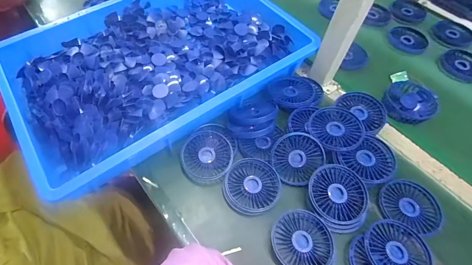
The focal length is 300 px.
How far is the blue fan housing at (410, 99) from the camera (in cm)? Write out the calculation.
Endpoints: (382, 102), (438, 102)
Actual span ~ 11.5 cm
Apparent span = 438 - 382 = 56 px
Depth = focal length * actual span / apparent span = 300 * 11.5 / 56 = 61.6 cm
